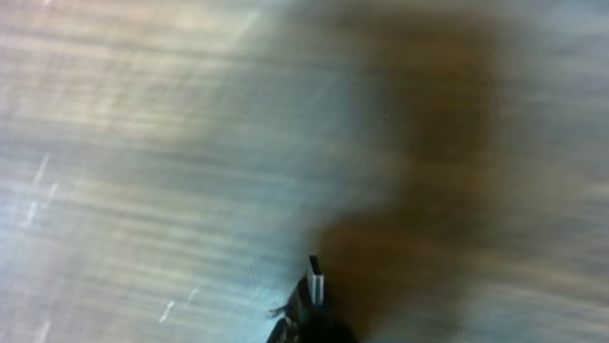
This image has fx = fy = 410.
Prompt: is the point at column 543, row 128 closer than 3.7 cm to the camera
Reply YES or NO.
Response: NO

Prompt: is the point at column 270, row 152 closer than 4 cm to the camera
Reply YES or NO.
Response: NO

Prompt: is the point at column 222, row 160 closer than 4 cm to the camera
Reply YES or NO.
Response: NO

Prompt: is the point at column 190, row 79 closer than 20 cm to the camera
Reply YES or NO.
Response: YES

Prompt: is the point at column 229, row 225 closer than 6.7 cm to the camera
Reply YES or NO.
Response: NO

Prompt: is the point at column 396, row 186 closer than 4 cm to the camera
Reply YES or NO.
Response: NO

